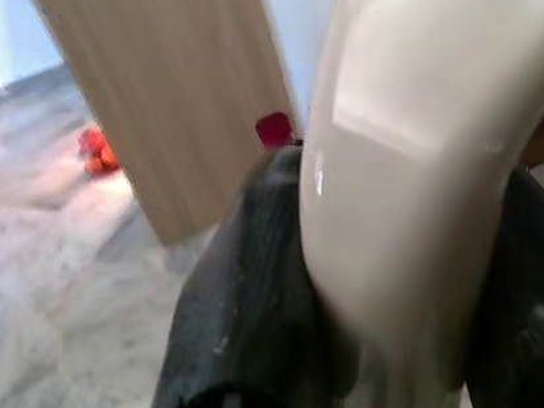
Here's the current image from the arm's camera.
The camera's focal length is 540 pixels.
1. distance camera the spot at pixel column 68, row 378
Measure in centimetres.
115.5 cm
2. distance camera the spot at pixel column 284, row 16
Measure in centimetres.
102.6 cm
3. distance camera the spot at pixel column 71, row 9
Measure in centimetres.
106.1 cm
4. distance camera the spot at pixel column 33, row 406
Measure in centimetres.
112.7 cm
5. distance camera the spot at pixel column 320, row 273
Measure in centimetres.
6.7 cm
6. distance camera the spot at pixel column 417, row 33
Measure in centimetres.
8.4 cm
